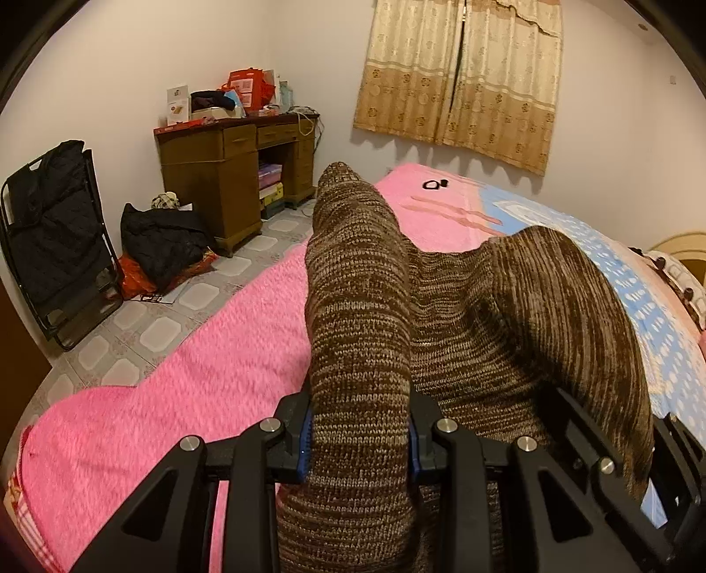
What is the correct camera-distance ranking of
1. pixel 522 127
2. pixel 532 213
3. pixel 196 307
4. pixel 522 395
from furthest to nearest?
pixel 522 127 → pixel 196 307 → pixel 532 213 → pixel 522 395

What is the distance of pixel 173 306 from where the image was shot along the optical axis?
1.052 m

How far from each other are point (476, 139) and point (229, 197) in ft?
5.296

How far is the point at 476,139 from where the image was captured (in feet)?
4.889

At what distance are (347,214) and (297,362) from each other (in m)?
0.142

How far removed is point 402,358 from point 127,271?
4.938 ft

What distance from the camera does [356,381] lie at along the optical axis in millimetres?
79

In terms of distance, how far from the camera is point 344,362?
0.083 metres

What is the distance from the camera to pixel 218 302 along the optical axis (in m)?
1.101

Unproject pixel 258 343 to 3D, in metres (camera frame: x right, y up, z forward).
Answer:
(-0.089, -0.036, 0.235)

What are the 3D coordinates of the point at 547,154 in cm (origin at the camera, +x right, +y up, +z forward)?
(134.4, 105.0, 134.7)

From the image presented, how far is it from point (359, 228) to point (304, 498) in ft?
0.343

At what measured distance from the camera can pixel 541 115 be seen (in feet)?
3.914

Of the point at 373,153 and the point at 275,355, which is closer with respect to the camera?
the point at 275,355

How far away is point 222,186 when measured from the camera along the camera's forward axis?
3.816 ft

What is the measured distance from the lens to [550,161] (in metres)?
1.389

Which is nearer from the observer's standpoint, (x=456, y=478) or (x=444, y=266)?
(x=456, y=478)

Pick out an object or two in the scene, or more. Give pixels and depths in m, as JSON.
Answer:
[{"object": "brown knit garment", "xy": [486, 318], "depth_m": 0.127}, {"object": "wooden desk", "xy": [234, 176], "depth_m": 1.209}, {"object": "bed", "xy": [199, 344], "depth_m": 0.225}]
